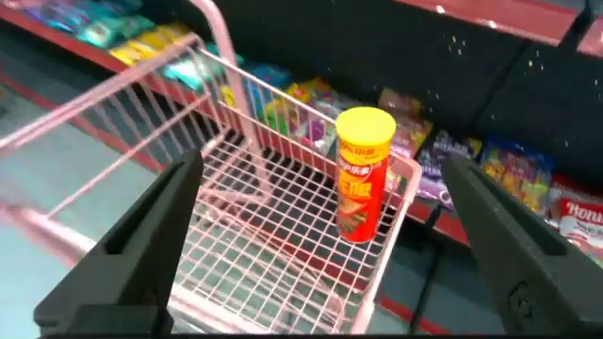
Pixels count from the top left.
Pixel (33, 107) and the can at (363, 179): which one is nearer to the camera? The can at (363, 179)
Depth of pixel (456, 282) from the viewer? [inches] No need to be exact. 38 in
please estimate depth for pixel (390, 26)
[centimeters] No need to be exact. 75 cm
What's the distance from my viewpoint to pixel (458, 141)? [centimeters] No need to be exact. 80 cm
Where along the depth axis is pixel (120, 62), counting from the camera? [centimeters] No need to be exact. 93 cm
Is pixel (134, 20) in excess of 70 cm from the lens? Yes
